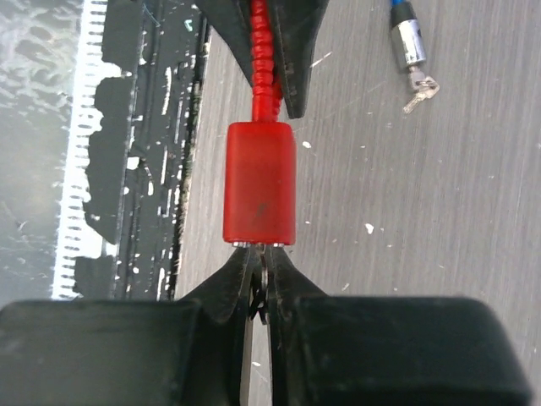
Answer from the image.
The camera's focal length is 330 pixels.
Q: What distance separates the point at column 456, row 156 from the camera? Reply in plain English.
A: From the lens, the point at column 456, row 156 is about 13.0 inches away.
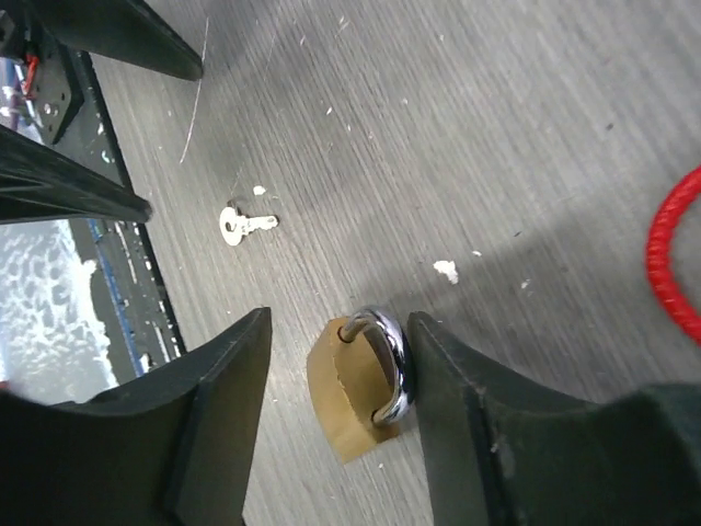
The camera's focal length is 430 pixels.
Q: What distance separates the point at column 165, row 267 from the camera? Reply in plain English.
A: From the lens, the point at column 165, row 267 is about 11.1 inches away.
